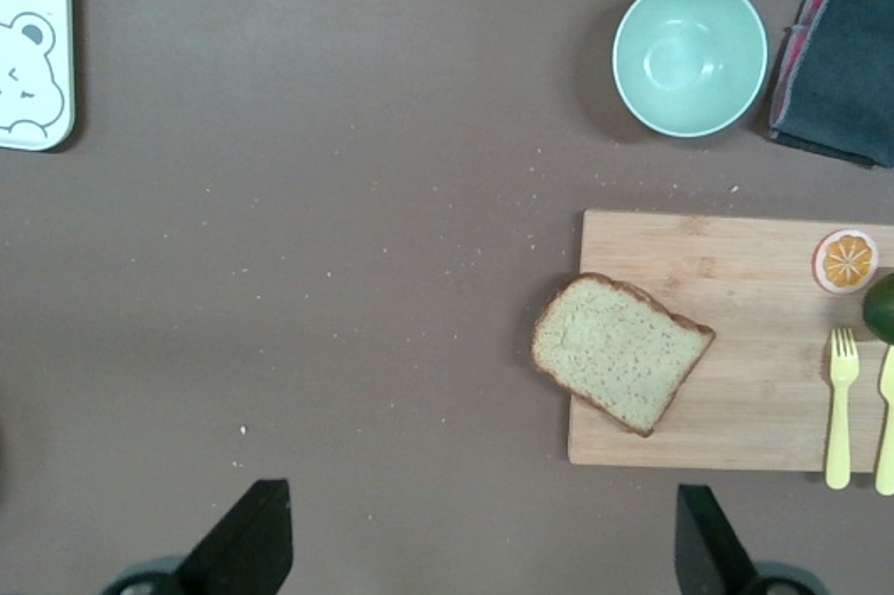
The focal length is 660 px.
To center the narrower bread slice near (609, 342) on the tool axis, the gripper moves 8.1 cm right and 5.7 cm down.
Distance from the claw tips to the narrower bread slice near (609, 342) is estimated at 41.2 cm.
